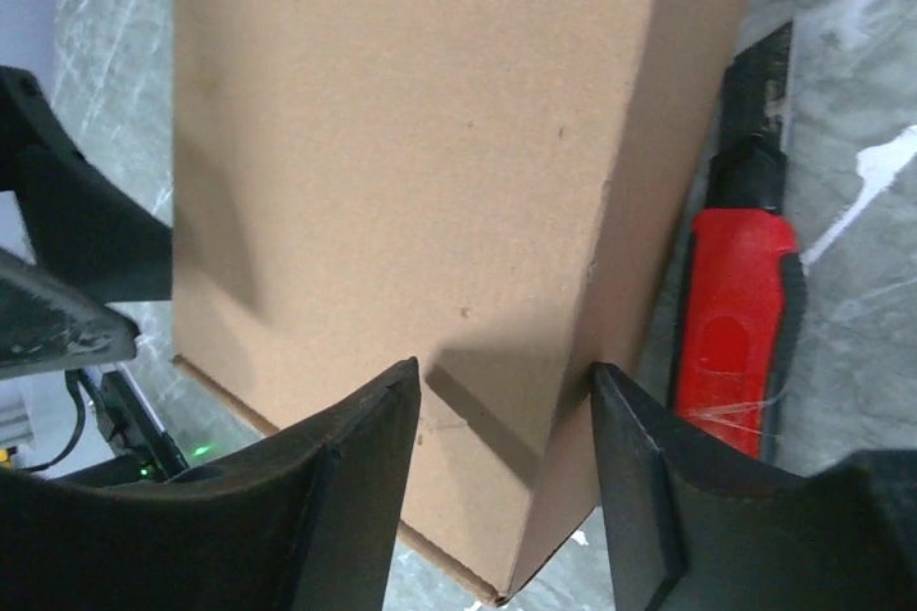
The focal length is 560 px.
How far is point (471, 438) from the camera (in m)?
0.147
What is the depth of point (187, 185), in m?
0.206
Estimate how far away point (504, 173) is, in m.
0.127
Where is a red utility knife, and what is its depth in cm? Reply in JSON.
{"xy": [745, 291], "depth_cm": 14.6}
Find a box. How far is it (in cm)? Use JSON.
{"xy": [435, 147], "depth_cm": 13.7}
